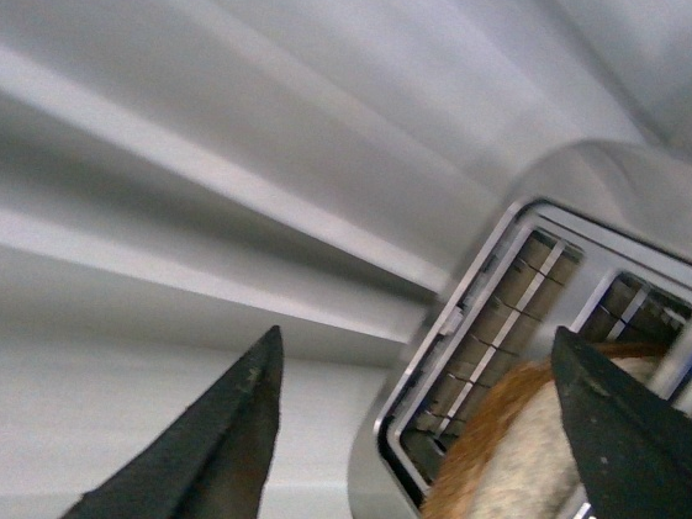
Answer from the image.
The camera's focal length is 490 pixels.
Advance the TCP 0.2 m along its approach direction: would it remain short of the toaster at x=565, y=296?
(a) Yes
(b) No
=> b
do i go right to grab the toaster at x=565, y=296?
(a) Yes
(b) No
=> a
